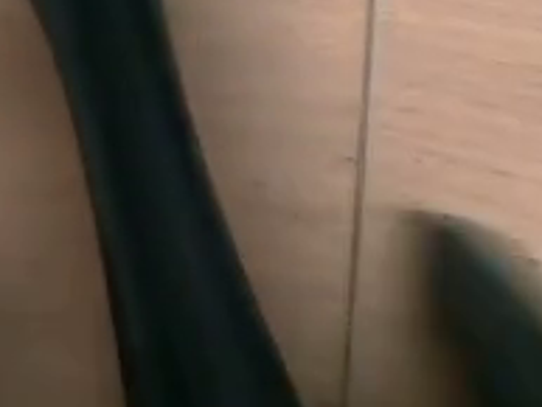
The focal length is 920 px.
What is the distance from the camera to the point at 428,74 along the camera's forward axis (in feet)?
0.510

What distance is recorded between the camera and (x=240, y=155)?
0.472 feet

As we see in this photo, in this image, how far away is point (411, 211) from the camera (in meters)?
0.144

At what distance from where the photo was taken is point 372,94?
0.153 metres

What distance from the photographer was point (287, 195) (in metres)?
0.143

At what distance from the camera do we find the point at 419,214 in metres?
0.144

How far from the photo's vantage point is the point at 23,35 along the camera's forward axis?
147mm

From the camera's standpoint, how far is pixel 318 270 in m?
0.138
